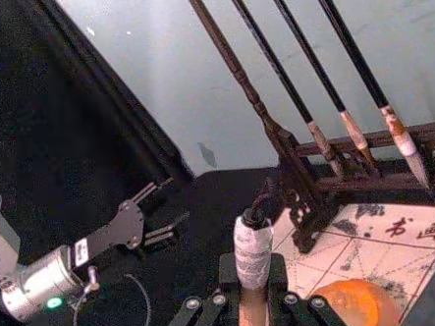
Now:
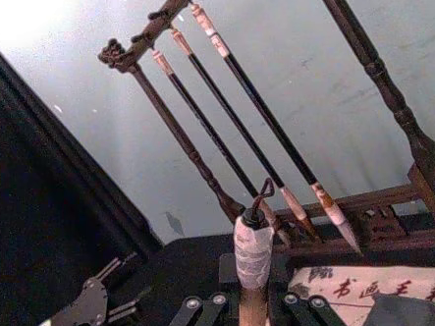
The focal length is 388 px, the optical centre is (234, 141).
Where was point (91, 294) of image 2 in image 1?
[127, 216]
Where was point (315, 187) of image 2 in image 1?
[385, 110]
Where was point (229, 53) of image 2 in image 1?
out of view
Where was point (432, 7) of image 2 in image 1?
out of view
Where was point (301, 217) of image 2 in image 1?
[362, 146]
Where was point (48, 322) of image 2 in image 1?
[84, 240]
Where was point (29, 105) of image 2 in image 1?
[61, 25]
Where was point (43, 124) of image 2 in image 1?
[75, 46]
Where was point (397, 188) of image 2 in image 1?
out of view
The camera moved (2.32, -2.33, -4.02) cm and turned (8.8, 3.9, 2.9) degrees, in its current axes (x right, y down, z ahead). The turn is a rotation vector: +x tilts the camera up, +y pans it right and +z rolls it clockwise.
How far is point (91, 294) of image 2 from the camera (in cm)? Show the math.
Match in image 1: (127, 216)
Lens distortion: small
Without the rotation = (127, 216) rotated by (-8.8, -3.9, -2.9) degrees = (98, 289)
Disparity in x = 98 - 91 = 7 px, too small to triangulate
Estimated depth: about 47.6 cm
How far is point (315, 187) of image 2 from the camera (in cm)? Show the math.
Match in image 1: (385, 110)
Lens distortion: small
Without the rotation = (385, 110) rotated by (-8.8, -3.9, -2.9) degrees = (355, 163)
Disparity in x = 355 - 315 = 40 px
Pixels from centre = 355 - 234 = 121 px
Depth = (focal length * move right - pixels from centre * move ahead) / disparity = (388 * 2.32 - 121 * (-4.02)) / 40 = (900.16 - (-486.42)) / 40 = 1386.58 / 40 = 34.7 cm
